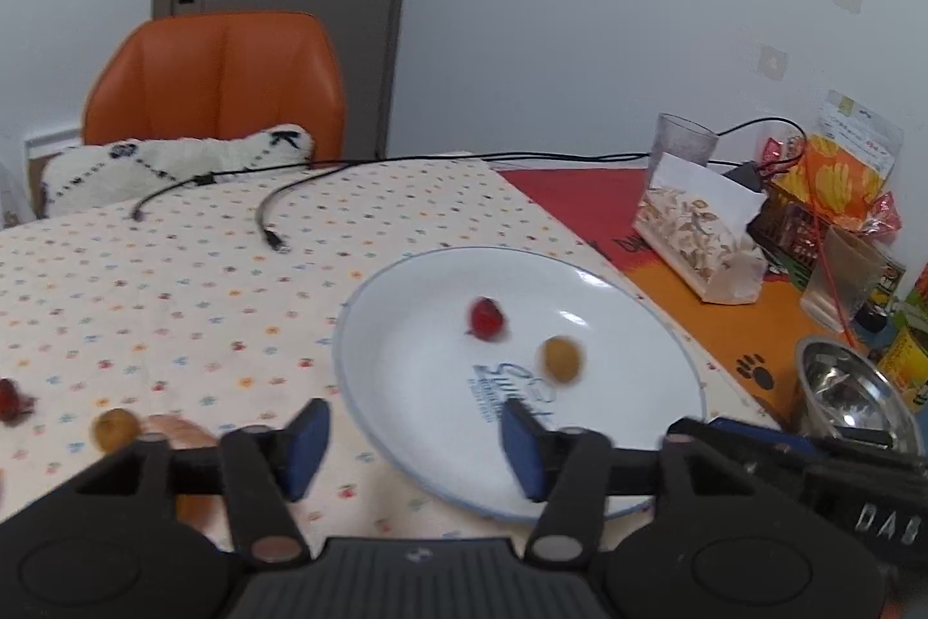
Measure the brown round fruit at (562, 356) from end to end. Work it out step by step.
Physical size: about 2.8 cm
Edge pixels: (562, 336), (562, 383)
Apparent size = 383 - 336 = 47 px
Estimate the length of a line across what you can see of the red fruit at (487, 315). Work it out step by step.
Physical size: about 2.7 cm
Edge pixels: (487, 297), (487, 340)
Apparent size = 340 - 297 = 43 px
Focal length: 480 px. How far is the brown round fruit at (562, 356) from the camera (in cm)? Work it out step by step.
Distance = focal length * physical size / apparent size = 480 * 2.8 / 47 = 28.6 cm
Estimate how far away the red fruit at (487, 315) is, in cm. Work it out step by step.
Distance = focal length * physical size / apparent size = 480 * 2.7 / 43 = 30.1 cm
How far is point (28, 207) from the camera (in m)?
1.180
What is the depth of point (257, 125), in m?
0.773
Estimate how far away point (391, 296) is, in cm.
29.0
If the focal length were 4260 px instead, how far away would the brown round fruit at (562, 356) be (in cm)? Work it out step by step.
Distance = focal length * physical size / apparent size = 4260 * 2.8 / 47 = 253.8 cm
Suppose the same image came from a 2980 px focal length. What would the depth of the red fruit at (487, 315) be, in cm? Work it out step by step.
Distance = focal length * physical size / apparent size = 2980 * 2.7 / 43 = 187.1 cm
